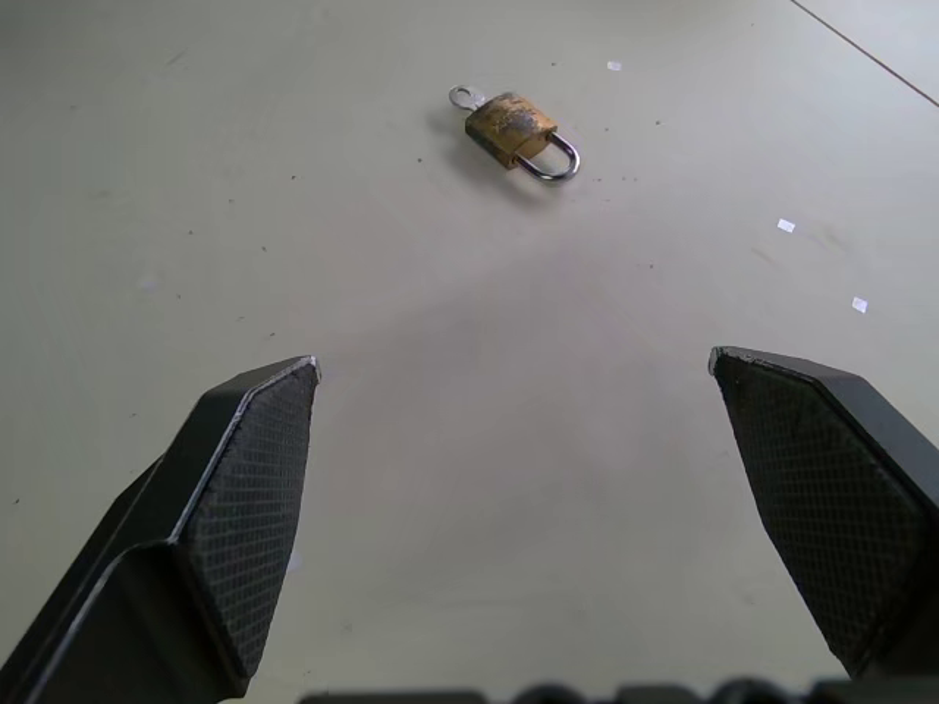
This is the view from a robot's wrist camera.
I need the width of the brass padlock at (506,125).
2.4 cm

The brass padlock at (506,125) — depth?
20.9 cm

